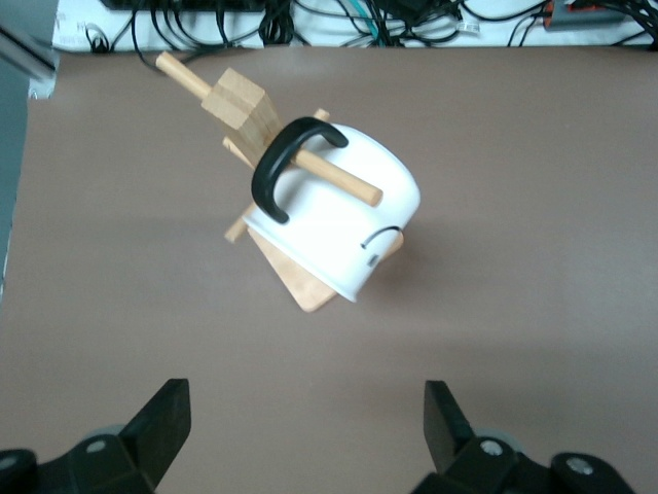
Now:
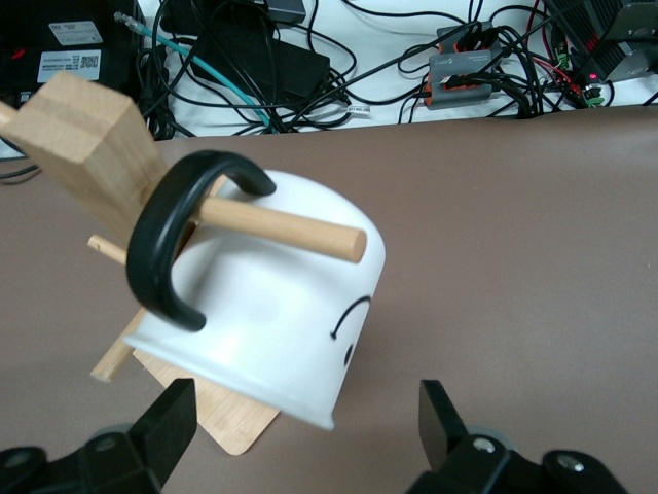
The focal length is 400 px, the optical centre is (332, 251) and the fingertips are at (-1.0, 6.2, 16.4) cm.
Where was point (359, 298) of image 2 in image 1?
[387, 227]
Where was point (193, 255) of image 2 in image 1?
[289, 177]
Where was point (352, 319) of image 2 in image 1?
[380, 239]
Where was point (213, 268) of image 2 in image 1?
[299, 188]
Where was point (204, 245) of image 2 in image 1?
[296, 172]
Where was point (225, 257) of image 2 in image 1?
[308, 182]
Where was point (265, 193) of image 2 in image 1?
[341, 146]
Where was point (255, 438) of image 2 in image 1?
[322, 304]
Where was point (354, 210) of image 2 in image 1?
[396, 164]
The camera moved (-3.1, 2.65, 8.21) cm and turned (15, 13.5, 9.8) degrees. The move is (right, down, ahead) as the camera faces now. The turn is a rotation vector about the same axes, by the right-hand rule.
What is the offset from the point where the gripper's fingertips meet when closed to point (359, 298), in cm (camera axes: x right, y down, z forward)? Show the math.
Match in image 1: (387, 227)
Lens distortion: small
Corrected for the turn = (387, 227) rotated by (-15, -13.5, -9.8) degrees = (297, 332)
Shift in x = 297 - 359 = -62 px
Pixels from centre = 297 - 332 = -35 px
Depth = (focal length * move right - pixels from centre * move ahead) / shift = (400 * (-3.1) - (-35) * 8.21) / (-62) = (-1240 - (-287.35)) / (-62) = -952.65 / (-62) = 15.4 cm
Right of the camera = (x - centre x) * depth / focal length = (359 - 332) * 15.4 / 400 = 1.0 cm
Down from the camera = (y - centre y) * depth / focal length = (298 - 251) * 15.4 / 400 = 1.8 cm
From the fingertips = (right, down, depth) - fingertips = (1.0, 1.8, 15.4) - (-1.0, 6.2, 16.4) = (2.0, -4.4, -1.0) cm
Is that point where the fingertips would close? no
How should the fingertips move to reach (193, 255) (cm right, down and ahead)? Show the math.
Match in image 1: (289, 177)
Lens distortion: small
Corrected for the turn = (289, 177) rotated by (-15, -13.5, -9.8) degrees = (187, 299)
Shift in y = 299 - 255 = 44 px
Pixels from centre = 299 - 251 = 48 px
Depth = (focal length * move down - pixels from centre * move ahead) / shift = (400 * 2.65 - 48 * 8.21) / 44 = (1060 - 394.08) / 44 = 665.92 / 44 = 15.1 cm
Right of the camera = (x - centre x) * depth / focal length = (193 - 332) * 15.1 / 400 = -5.2 cm
Down from the camera = (y - centre y) * depth / focal length = (255 - 251) * 15.1 / 400 = 0.2 cm
From the fingertips = (right, down, depth) - fingertips = (-5.2, 0.2, 15.1) - (-1.0, 6.2, 16.4) = (-4.2, -6.0, -1.3) cm
Is that point where the fingertips would close? no
